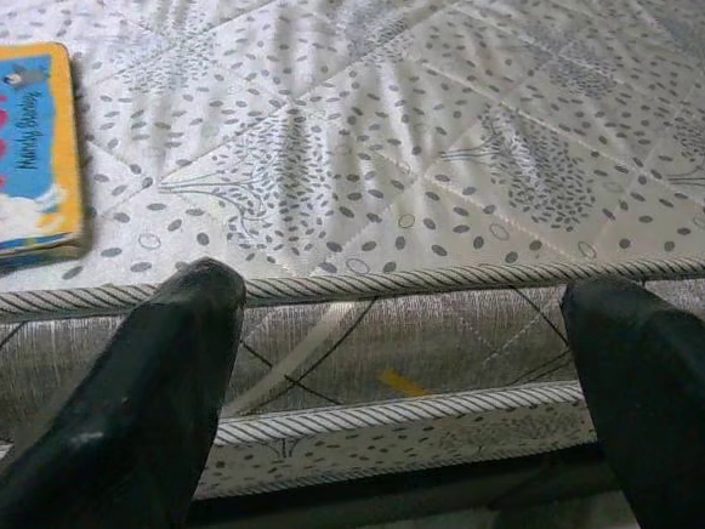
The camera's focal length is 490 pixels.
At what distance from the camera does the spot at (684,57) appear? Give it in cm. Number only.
42.1
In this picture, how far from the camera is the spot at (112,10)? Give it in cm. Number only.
35.6
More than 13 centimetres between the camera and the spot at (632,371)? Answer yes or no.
No.
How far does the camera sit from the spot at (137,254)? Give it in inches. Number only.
9.0
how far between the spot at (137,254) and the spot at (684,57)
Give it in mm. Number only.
466
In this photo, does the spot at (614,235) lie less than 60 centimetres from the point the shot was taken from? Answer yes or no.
Yes.
